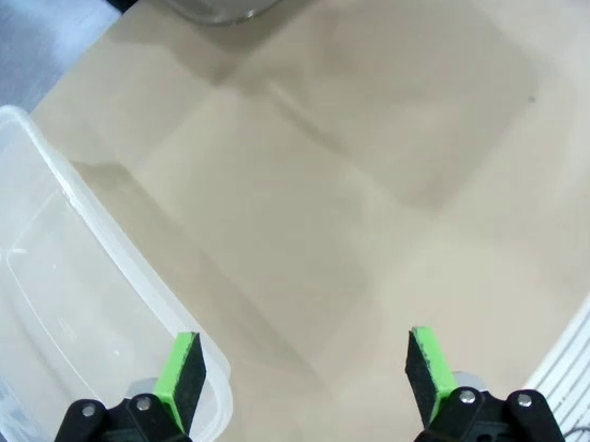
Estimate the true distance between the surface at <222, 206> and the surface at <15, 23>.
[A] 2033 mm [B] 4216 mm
A
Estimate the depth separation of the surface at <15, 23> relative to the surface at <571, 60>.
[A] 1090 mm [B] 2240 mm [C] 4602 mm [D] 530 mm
A
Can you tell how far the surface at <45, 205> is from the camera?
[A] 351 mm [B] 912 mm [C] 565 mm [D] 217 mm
A
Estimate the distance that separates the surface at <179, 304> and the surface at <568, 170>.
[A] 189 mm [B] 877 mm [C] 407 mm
C
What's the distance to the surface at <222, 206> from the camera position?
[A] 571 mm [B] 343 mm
B
